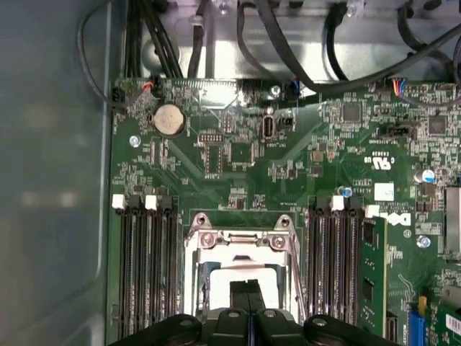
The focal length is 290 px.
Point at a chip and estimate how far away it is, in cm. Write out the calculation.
Location: (437, 122)
Edge pixels: (437, 116), (437, 134)
Size in the image = 134 - 116 = 18 px
Real size ≈ 1.2 cm
Distance = focal length · real size / size in the image = 290 · 1.2 / 18 = 19.3 cm
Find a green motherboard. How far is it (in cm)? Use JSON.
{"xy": [359, 166], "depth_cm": 19.1}
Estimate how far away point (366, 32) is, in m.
0.207
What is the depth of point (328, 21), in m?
0.205
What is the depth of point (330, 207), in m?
0.178
